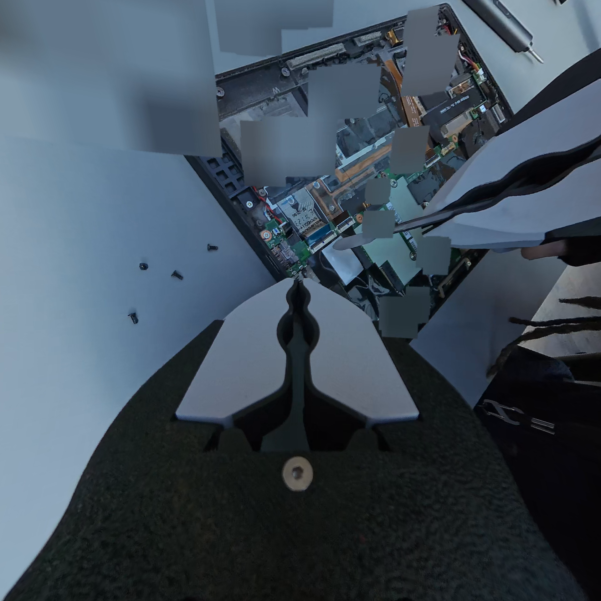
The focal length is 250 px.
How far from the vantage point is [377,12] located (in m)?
0.224

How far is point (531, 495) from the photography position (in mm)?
179

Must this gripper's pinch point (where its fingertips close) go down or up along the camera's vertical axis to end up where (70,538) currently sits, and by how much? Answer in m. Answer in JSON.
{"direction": "down", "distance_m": 0.051}

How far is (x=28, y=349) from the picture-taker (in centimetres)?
11.3

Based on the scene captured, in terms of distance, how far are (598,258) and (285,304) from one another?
6.49 inches

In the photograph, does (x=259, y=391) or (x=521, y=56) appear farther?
(x=521, y=56)

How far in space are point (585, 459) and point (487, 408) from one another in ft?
0.203

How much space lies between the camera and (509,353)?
9.53 inches

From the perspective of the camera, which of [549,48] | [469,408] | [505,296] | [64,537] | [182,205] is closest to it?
[64,537]

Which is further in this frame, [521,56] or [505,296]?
[521,56]

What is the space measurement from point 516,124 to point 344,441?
175 millimetres

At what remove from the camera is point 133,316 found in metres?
0.129

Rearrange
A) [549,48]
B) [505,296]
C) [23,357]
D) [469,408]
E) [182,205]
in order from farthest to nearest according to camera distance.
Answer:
1. [549,48]
2. [505,296]
3. [182,205]
4. [23,357]
5. [469,408]

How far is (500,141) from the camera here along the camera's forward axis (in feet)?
0.440

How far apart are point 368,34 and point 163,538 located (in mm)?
312

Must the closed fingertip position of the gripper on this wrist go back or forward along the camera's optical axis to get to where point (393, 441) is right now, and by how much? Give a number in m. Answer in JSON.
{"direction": "back", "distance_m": 0.085}

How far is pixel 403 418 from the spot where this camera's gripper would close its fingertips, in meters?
0.093

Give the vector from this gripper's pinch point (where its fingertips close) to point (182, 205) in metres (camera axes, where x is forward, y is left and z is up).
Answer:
(0.002, 0.067, 0.044)

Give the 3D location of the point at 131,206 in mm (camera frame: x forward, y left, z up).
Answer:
(135, 90, 50)

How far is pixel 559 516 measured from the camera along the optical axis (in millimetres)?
166

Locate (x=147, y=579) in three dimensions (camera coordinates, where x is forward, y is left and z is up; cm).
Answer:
(3.7, 2.3, -4.1)

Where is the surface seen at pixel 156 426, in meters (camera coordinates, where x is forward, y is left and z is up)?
(0.061, 0.034, -0.030)

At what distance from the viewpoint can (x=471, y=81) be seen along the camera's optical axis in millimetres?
255

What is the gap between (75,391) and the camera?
4.64 inches

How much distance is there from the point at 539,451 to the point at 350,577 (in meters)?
0.244

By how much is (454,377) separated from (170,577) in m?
0.229
